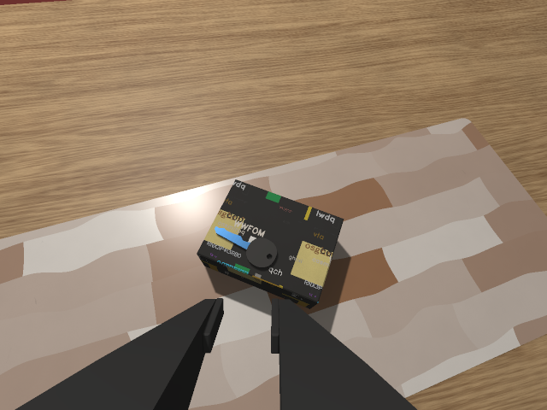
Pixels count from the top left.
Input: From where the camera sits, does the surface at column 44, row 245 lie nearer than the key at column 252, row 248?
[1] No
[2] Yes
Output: 1
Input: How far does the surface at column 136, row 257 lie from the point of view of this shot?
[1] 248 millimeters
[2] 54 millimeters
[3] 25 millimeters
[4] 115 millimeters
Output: 1
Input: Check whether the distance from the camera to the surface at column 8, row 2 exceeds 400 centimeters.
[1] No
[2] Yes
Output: 1
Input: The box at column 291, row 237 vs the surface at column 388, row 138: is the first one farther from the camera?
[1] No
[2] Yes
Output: 1
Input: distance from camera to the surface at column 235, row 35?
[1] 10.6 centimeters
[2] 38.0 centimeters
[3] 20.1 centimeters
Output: 2
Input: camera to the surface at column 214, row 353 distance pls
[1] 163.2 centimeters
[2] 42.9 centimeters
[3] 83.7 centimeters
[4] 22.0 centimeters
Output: 4
